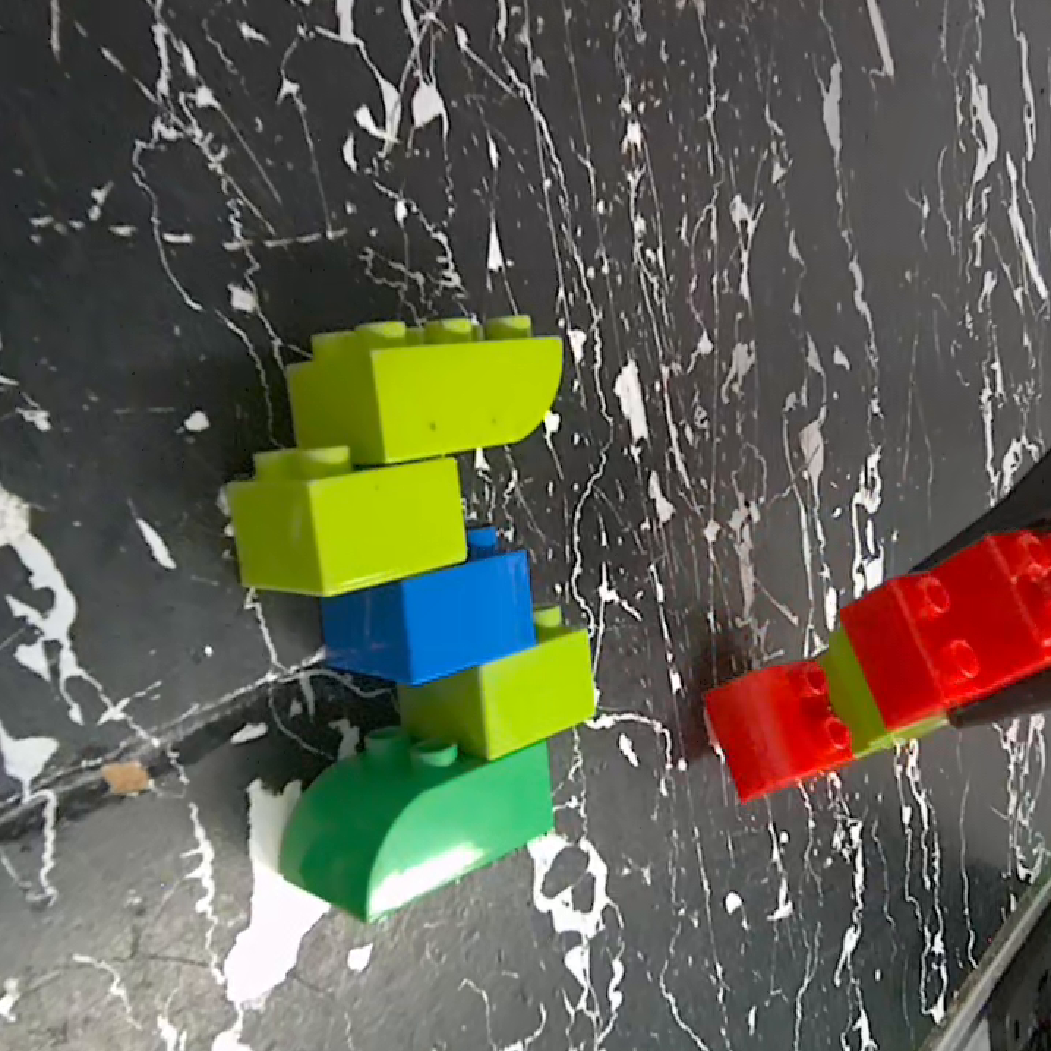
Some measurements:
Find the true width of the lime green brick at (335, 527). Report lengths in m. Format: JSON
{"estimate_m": 0.023}
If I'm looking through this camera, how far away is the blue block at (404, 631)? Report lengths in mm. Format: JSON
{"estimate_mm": 180}
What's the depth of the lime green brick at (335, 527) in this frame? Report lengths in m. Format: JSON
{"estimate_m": 0.167}
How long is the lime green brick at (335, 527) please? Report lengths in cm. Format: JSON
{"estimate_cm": 4.2}
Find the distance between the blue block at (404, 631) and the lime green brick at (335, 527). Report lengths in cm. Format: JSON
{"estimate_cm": 2.3}
